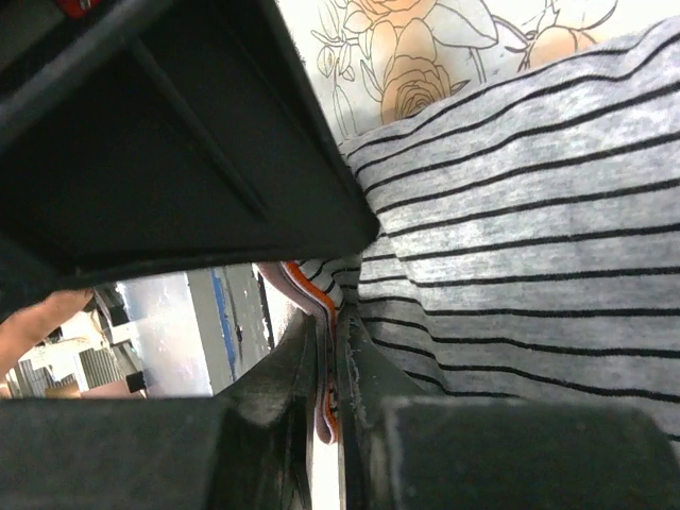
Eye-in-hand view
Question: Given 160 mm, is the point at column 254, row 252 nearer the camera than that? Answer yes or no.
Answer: yes

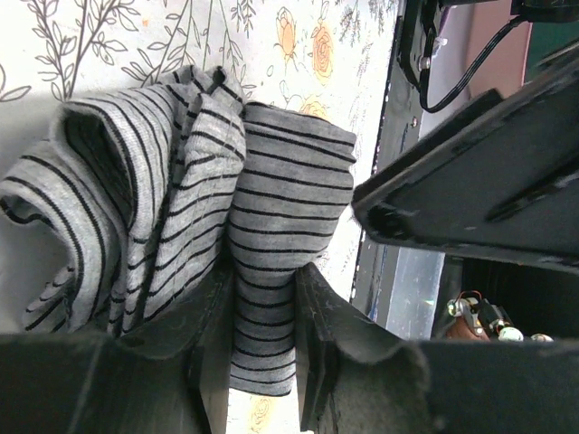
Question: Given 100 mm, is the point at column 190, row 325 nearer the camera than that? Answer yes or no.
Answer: yes

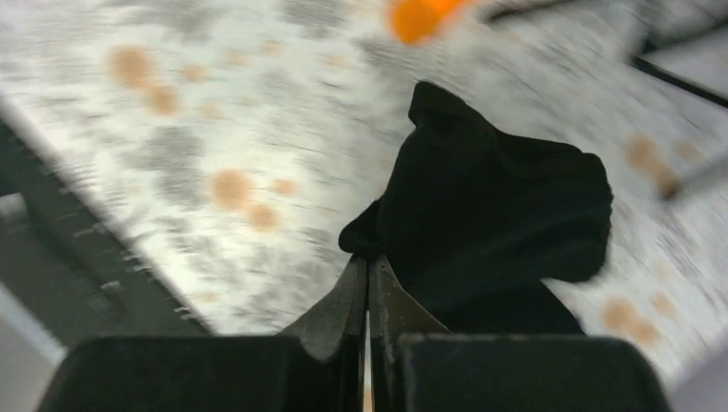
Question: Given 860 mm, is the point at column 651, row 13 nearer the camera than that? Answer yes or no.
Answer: yes

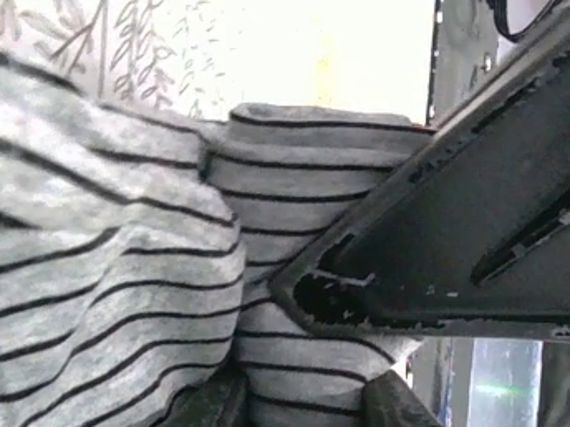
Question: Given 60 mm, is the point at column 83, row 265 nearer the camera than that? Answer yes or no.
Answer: no

